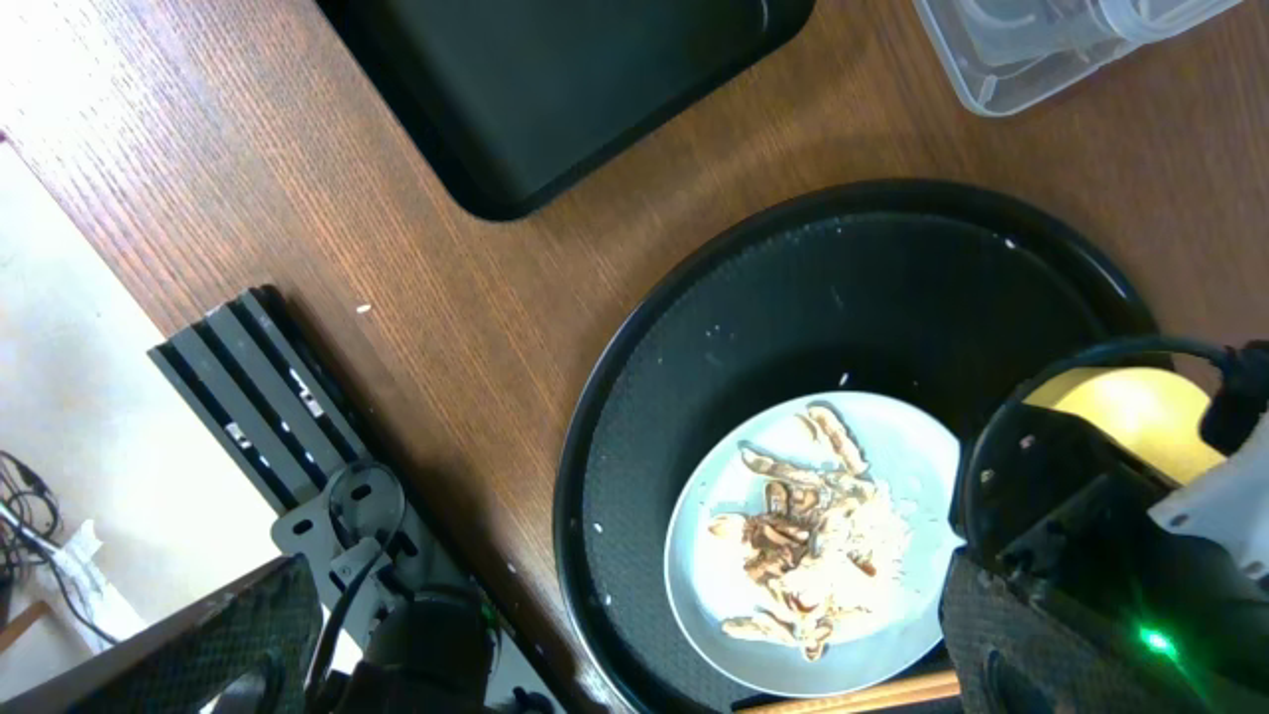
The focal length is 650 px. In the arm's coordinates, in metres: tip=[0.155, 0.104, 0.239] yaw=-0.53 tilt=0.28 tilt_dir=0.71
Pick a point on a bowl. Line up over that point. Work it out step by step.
Bowl: at (909, 445)
Going straight down, the gripper lands at: (590, 330)
Error right in the picture ≈ 0.180 m
Error up in the picture ≈ -0.066 m
Picture right, in the arm's axes = (cos(yaw), sin(yaw)) = (cos(-0.53), sin(-0.53)) = (0.863, -0.506)
Picture up, in the arm's axes = (-sin(yaw), cos(yaw)) = (0.506, 0.863)
Move = error right × picture right + error up × picture up = 0.180 × (0.863, -0.506) + (-0.066) × (0.506, 0.863) = (0.122, -0.148) m
New position = tip + move = (0.155, 0.104) + (0.122, -0.148) = (0.277, -0.044) m
Length of the move = √(0.122² + (-0.148)²) = 0.192 m
Lined up before the move (within 0.02 m)? 0.192 ≥ 0.02, so no
